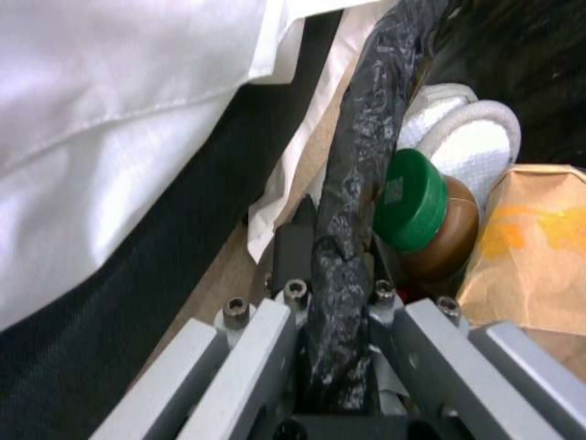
Q1. How far does the green-capped bottle near 421,214 sit from the spot at pixel 499,128?
A1. ~68 mm

Q2. How far back from the lens is the spot at pixel 499,125?
A2. ~171 mm

Q3. What depth would a depth sensor at the camera report for the spot at pixel 222,142?
A3. ~170 mm

Q4. Quick check: how far is the spot at pixel 499,214 from the spot at pixel 499,125?
A4. ~47 mm

Q5. Which is nearest the camera out of the spot at pixel 499,128 and the spot at pixel 514,271?
A5. The spot at pixel 514,271

